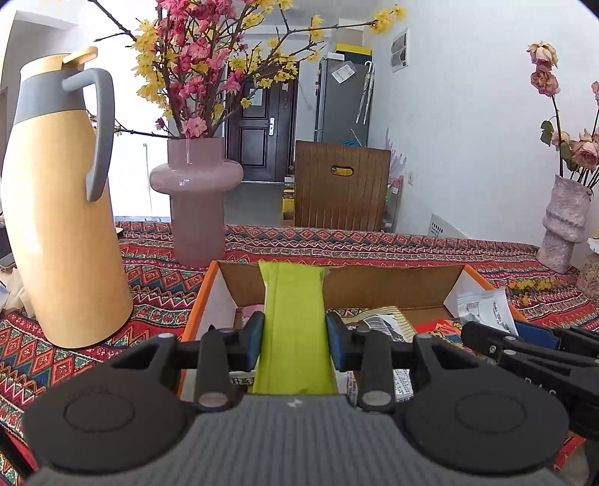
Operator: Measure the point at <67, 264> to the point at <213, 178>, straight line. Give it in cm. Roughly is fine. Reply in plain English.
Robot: Around 24 centimetres.
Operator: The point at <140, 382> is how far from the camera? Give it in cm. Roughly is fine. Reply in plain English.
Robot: 6 centimetres or so.
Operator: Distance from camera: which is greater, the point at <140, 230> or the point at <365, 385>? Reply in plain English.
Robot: Probably the point at <140, 230>.
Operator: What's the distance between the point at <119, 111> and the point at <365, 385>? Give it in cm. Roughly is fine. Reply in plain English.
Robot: About 303 centimetres, straight-line.
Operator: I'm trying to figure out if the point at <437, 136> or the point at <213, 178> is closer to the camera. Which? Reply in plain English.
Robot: That's the point at <213, 178>.
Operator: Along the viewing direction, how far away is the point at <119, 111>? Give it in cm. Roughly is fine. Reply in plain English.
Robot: The depth is 211 centimetres.
